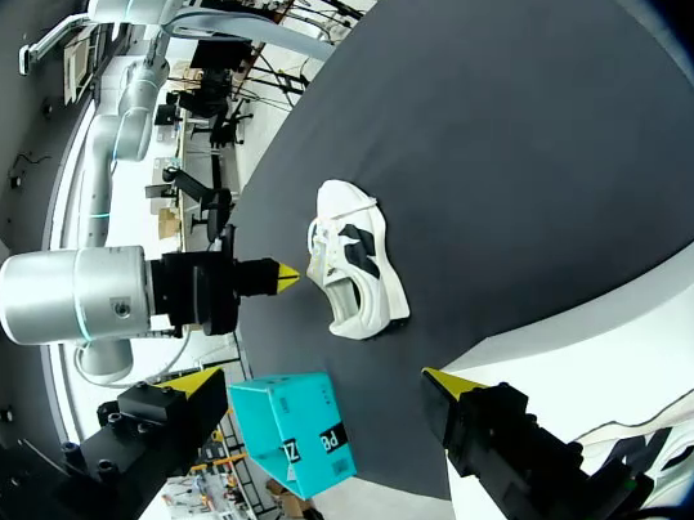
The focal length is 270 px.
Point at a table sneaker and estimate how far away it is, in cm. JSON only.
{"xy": [358, 278], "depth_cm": 39.4}
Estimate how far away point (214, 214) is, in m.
2.52
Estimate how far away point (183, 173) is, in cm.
237.4
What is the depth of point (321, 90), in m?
0.55
